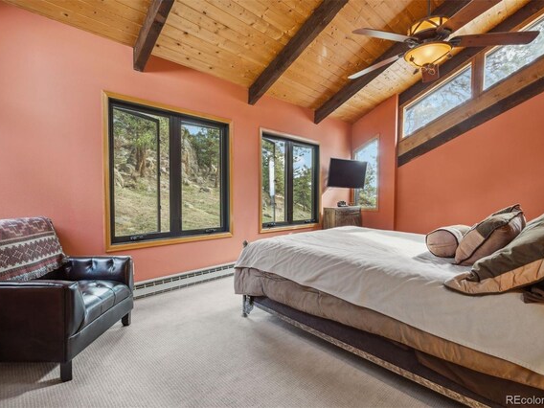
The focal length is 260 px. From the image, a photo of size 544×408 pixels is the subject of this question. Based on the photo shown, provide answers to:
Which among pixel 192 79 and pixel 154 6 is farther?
pixel 192 79

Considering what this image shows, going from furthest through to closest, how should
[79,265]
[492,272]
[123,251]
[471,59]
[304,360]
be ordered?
[471,59], [123,251], [79,265], [304,360], [492,272]

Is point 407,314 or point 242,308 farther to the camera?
point 242,308

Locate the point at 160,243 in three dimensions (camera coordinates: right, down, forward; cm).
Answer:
(-140, 50, 314)

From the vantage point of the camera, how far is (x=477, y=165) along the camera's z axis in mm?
4180

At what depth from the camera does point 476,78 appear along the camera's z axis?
13.8 feet

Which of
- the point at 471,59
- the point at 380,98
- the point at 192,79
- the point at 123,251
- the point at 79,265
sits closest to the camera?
the point at 79,265

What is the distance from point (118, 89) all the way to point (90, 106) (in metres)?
0.37

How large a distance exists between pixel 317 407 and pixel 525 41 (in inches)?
125

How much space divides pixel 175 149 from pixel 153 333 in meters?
2.22

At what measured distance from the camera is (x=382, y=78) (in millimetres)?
4561

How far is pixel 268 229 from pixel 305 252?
2393 mm

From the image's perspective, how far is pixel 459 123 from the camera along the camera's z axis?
437 centimetres

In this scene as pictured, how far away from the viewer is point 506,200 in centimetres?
394

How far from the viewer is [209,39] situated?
3.07 metres

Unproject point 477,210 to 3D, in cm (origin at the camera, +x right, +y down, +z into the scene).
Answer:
(324, 10, 420)

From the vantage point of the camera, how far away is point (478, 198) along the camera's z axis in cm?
419

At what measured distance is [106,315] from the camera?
188 cm

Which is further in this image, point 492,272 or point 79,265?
point 79,265

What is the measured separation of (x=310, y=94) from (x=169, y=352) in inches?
172

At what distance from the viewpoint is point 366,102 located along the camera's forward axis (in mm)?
5236

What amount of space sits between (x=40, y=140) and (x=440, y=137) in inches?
221

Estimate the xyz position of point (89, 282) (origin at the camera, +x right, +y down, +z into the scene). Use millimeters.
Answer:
(-1537, 657, 2087)
